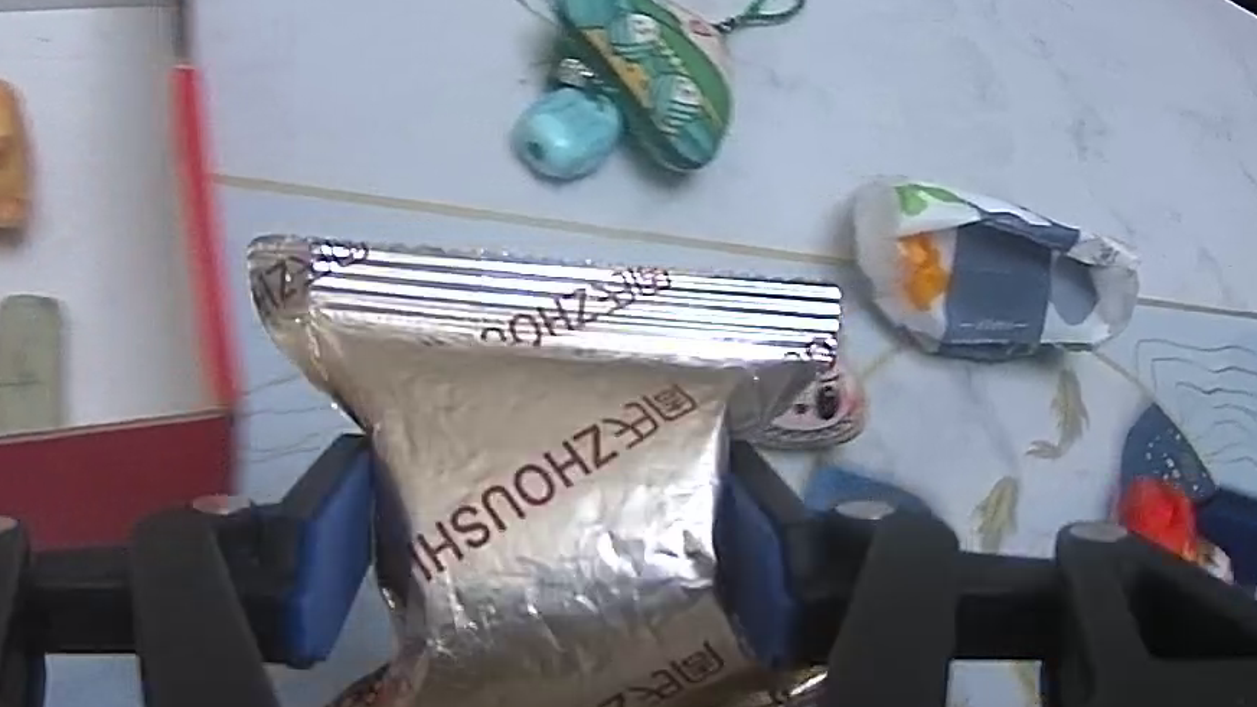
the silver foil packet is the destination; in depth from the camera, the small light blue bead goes closer
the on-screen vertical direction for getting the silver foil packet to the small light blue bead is up
